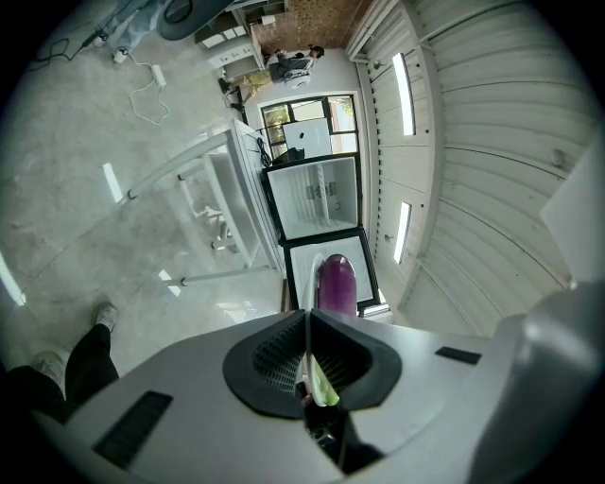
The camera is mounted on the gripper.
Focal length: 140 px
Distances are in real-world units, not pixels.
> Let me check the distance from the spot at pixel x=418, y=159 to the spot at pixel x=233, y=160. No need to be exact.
2.8 m
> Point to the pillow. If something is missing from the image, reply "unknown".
unknown
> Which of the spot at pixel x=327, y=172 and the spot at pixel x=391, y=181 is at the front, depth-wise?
the spot at pixel x=327, y=172
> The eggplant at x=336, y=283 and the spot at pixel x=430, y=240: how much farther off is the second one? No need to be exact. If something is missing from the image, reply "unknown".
1.8 m
